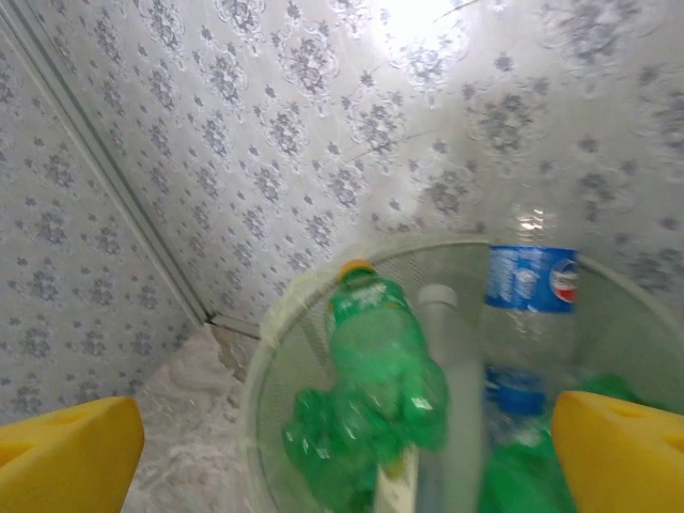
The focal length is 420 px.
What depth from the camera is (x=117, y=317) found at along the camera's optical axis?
2.362 ft

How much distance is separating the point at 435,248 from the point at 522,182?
3.63 inches

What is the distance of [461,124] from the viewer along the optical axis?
34.7 cm

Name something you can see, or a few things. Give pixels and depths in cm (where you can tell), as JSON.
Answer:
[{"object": "orange cap", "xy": [356, 266], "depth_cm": 33.4}, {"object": "clear blue-labelled bottle", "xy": [529, 289]}]

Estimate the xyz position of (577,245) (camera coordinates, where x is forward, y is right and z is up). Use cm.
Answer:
(36.1, 20.4, 1.0)

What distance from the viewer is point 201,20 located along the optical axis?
1.369 feet

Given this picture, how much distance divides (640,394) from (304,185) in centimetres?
36.9

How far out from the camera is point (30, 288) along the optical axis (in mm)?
606

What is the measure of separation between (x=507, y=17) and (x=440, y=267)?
0.627 feet

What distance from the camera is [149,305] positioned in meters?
0.768

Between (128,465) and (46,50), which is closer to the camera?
(128,465)

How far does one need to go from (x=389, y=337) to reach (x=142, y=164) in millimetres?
560

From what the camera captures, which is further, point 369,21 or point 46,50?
point 46,50

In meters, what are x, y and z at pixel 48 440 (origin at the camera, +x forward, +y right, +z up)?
(0.070, -0.050, -0.031)

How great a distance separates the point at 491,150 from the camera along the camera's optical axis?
348mm

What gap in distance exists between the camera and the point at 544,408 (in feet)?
0.921

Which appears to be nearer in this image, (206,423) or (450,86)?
(450,86)

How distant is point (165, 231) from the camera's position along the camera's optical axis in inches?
29.25
